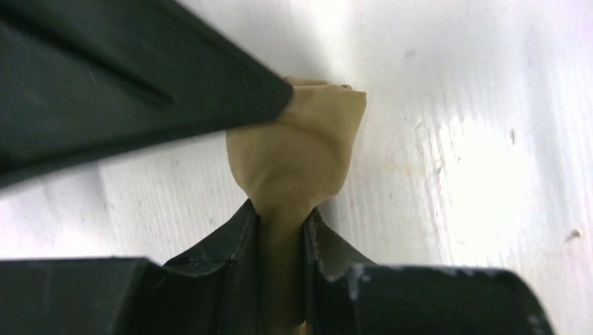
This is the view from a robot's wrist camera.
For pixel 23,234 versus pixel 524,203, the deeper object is pixel 23,234.
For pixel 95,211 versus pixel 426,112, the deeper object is pixel 95,211.
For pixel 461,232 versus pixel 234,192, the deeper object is pixel 234,192.
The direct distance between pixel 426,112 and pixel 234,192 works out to one hundred two millimetres.
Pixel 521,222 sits one hundred thirty-three millimetres from the camera.
